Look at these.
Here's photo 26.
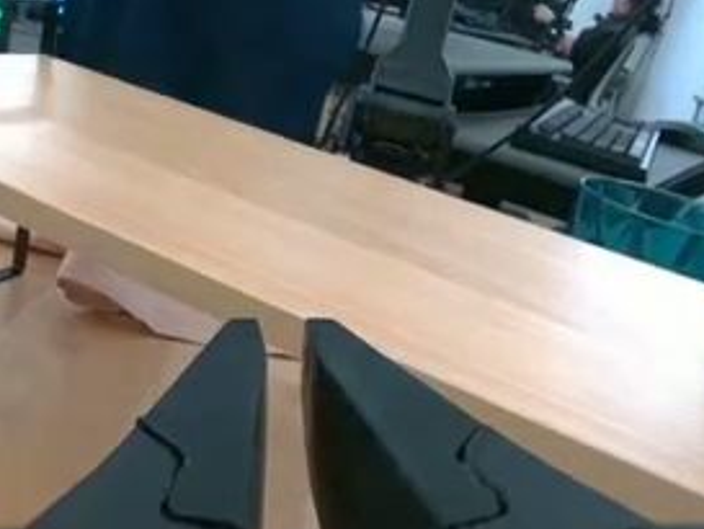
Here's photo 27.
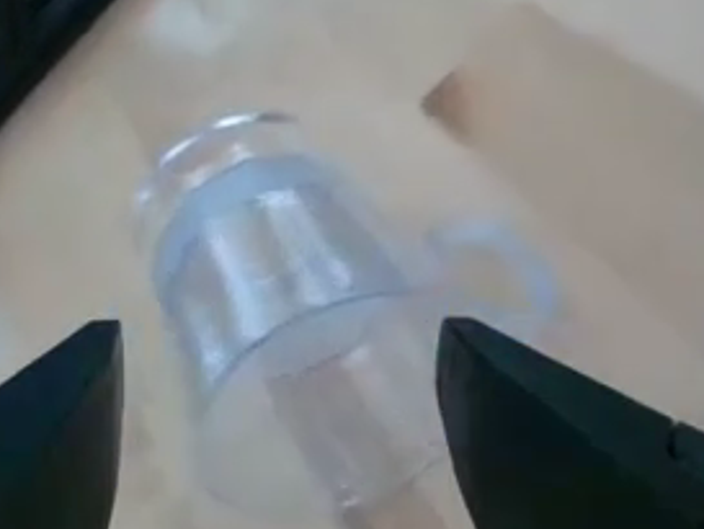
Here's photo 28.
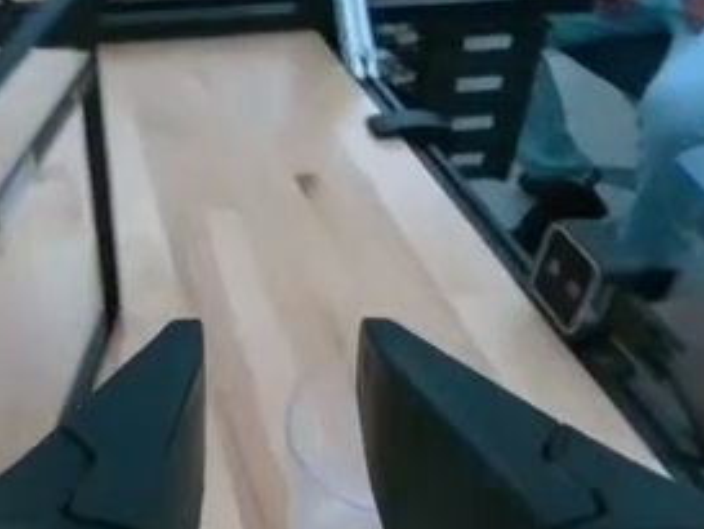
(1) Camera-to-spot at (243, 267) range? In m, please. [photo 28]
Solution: 0.485
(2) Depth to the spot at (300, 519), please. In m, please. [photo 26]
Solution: 0.389
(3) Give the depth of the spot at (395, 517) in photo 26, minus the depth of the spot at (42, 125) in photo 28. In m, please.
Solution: -0.226
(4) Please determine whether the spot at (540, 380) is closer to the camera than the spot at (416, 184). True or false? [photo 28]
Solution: true
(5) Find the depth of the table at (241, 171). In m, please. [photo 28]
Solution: 0.574
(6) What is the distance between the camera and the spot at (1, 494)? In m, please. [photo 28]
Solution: 0.060
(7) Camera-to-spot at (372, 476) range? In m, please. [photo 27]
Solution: 0.227
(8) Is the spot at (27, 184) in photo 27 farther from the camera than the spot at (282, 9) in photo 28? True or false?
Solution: false
